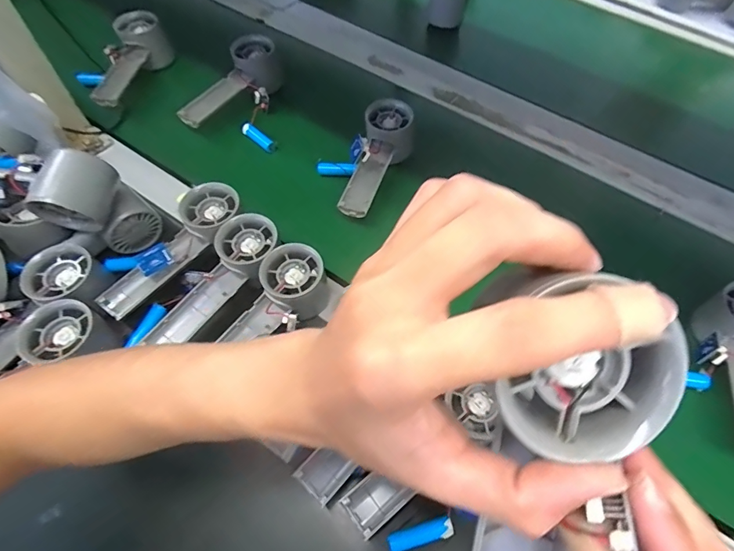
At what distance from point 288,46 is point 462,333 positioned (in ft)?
1.87

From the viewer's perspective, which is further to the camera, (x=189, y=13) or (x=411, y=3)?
(x=411, y=3)

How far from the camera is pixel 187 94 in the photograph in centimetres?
56.2

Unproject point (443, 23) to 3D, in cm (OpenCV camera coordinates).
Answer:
(12.8, -41.3, 68.3)

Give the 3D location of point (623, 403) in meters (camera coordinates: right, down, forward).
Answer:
(0.084, 0.042, 0.130)

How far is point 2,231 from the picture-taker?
1.352 feet

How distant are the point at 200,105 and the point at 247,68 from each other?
0.08 m

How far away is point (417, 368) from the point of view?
11.4 cm

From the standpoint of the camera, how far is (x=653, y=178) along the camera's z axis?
0.49 metres

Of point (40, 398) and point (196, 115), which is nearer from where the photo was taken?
point (40, 398)

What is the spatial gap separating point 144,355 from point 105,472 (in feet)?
0.68

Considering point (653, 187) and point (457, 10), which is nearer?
point (653, 187)

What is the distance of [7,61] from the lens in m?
0.57

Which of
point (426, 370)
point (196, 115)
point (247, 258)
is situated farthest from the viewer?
point (196, 115)

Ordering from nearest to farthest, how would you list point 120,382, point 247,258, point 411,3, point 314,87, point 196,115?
point 120,382
point 247,258
point 196,115
point 314,87
point 411,3

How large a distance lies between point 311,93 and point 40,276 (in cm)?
41.5

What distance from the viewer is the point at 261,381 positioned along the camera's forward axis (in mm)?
200

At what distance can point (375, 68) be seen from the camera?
620 millimetres

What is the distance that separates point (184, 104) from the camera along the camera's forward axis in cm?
56.1

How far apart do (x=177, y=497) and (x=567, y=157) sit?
22.17 inches

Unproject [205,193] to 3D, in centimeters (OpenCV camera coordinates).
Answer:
(-16.0, -8.2, 44.4)

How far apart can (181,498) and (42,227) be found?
0.903 ft

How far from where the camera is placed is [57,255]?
0.42 m
